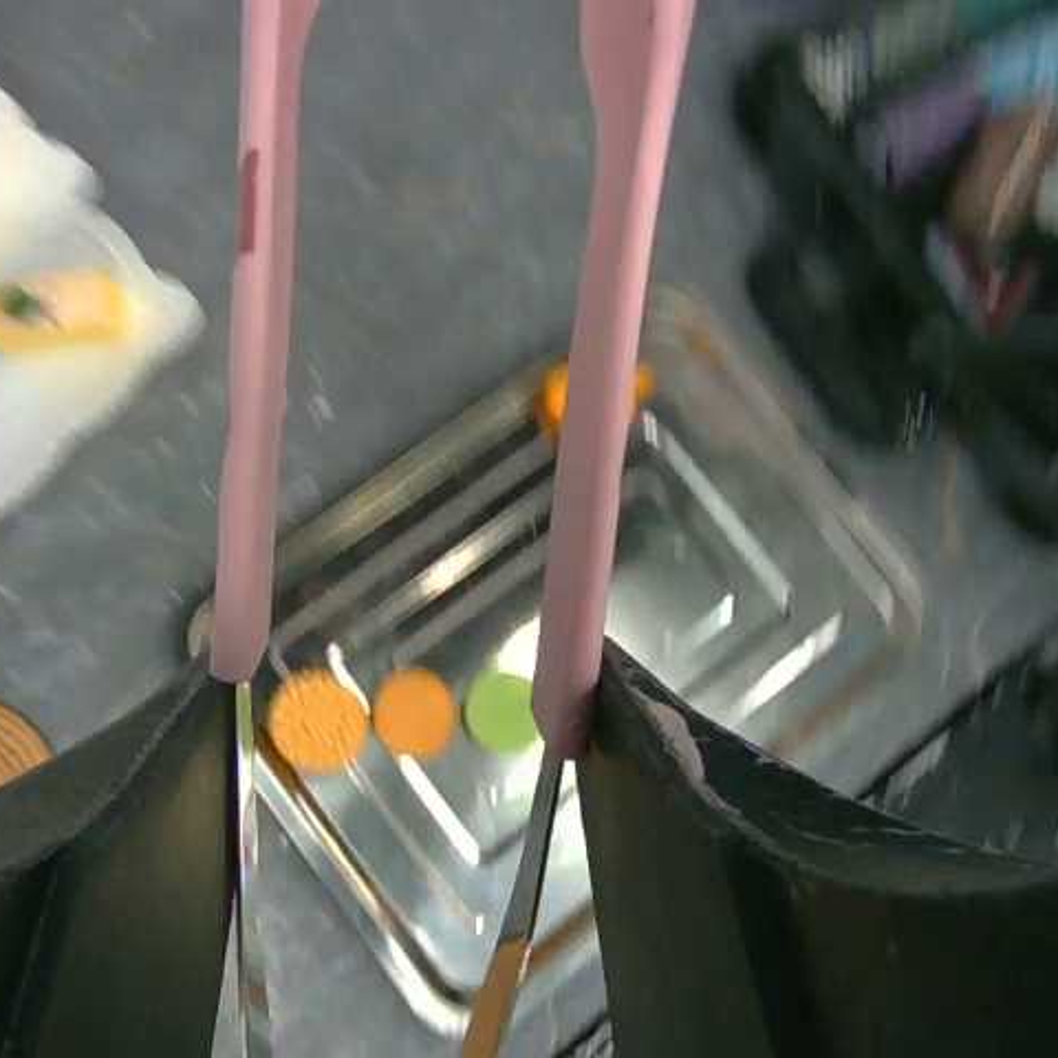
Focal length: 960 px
To reach the dotted orange biscuit seen at (316, 726), does the green biscuit seen at (497, 710) need to go left or right, judging by the image?
Answer: Left.
Is the measured width of the dotted orange biscuit seen at (316, 726) below 3 cm?
Answer: Nope.
